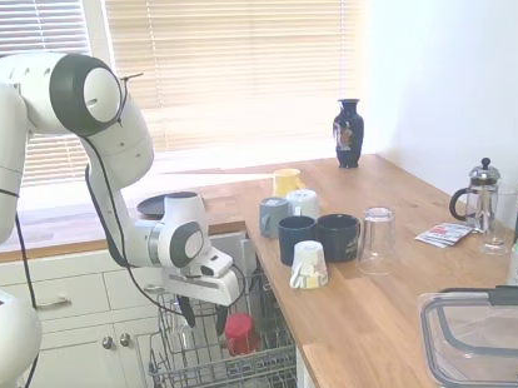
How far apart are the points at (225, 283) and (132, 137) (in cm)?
40.4
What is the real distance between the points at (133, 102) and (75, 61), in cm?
15.9
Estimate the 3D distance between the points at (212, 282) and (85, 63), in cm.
57.6
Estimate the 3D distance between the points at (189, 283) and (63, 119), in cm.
56.1
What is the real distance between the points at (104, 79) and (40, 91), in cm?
7.9
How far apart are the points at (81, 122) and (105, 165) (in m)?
0.180
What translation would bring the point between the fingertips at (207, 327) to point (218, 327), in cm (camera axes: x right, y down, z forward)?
3.1, -0.7, -3.7
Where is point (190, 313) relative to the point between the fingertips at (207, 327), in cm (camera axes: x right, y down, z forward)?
-4.0, -3.3, 0.3
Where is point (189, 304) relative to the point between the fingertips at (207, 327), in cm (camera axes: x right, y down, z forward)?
-4.1, -5.5, -0.5
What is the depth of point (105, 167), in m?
0.800
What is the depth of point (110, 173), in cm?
81.0
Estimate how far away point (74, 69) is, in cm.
60.4
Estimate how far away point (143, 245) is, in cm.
95.6
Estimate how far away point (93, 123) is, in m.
0.630
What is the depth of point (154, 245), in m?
0.949
